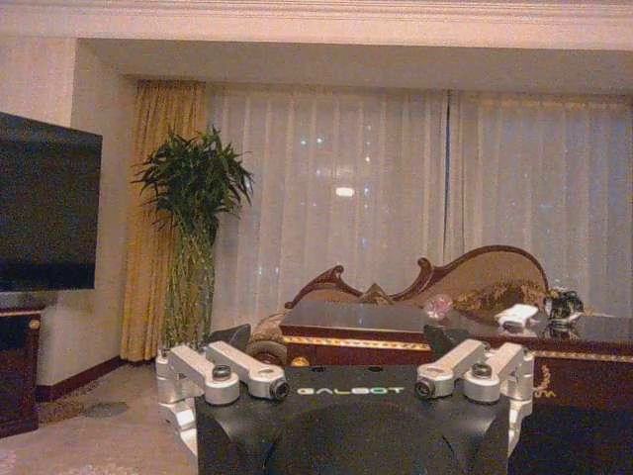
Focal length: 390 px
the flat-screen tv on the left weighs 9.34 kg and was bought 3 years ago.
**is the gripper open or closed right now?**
the gripper looks open, with its two sides spread apart.

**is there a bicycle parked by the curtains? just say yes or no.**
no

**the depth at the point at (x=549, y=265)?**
320 centimetres

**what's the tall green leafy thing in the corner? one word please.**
plant

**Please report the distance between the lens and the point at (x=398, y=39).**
242 centimetres

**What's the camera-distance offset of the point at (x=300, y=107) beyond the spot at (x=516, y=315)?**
224 centimetres

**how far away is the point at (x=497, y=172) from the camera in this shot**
327 centimetres

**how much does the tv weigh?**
9.34 kg

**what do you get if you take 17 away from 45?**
45 minus 17 is 28.

